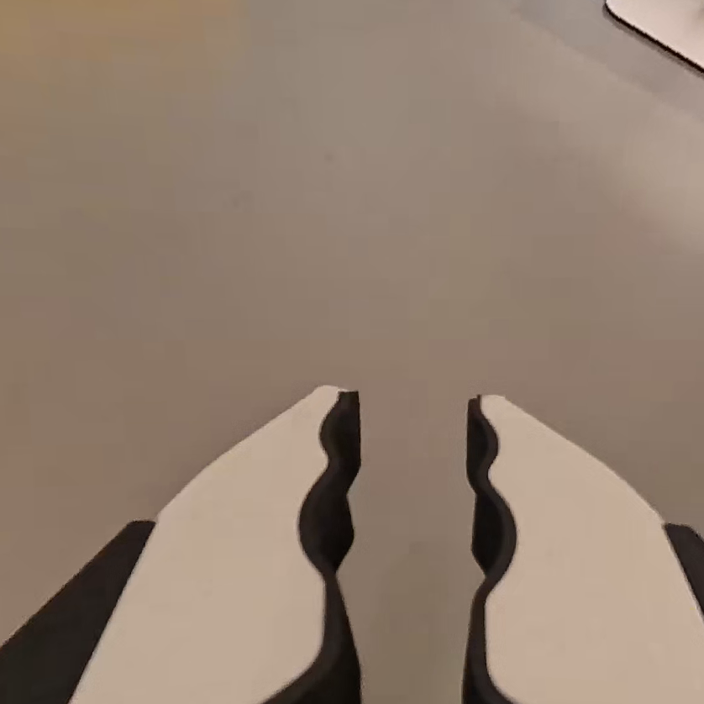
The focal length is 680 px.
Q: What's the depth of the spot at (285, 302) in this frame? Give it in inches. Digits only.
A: 10.4
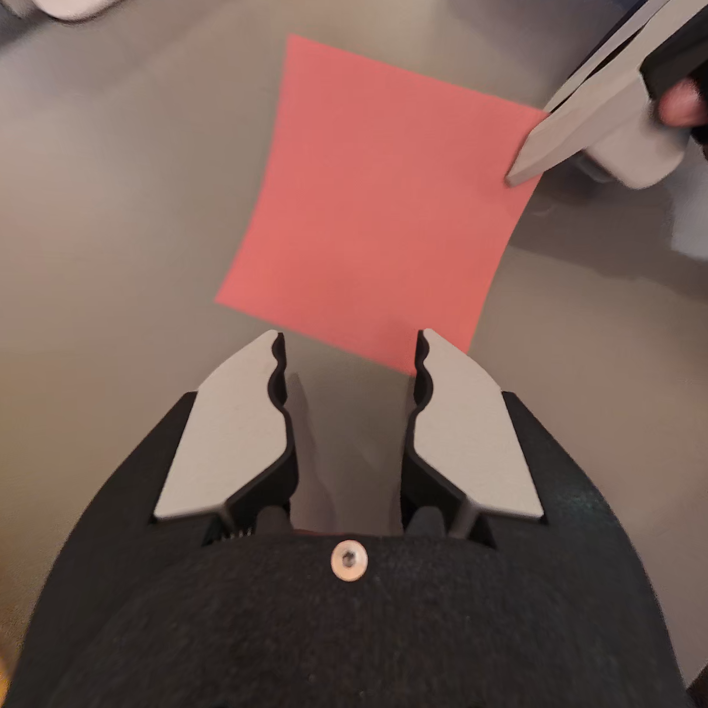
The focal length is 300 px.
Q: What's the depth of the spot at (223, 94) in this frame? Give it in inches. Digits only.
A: 8.4
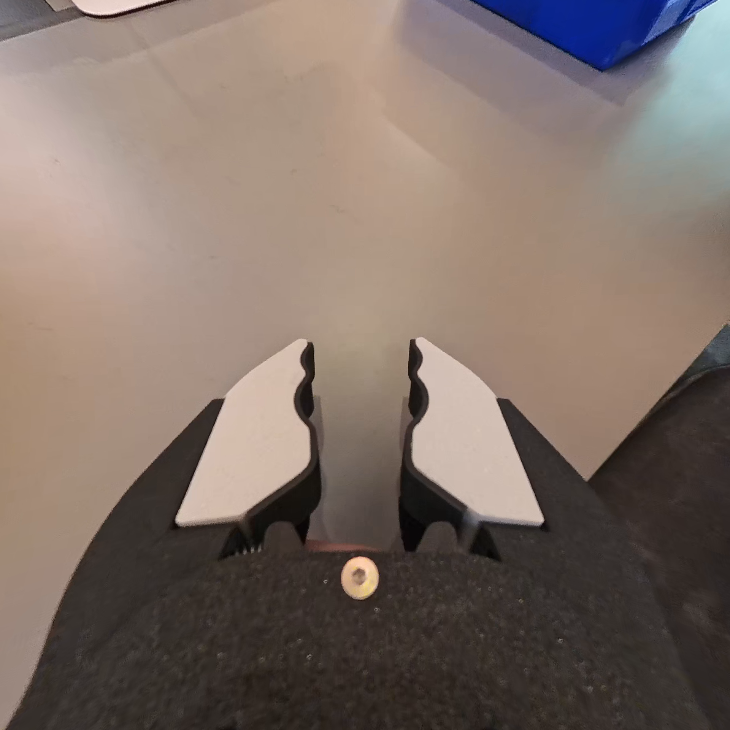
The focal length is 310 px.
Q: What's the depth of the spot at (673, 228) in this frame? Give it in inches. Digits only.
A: 8.7
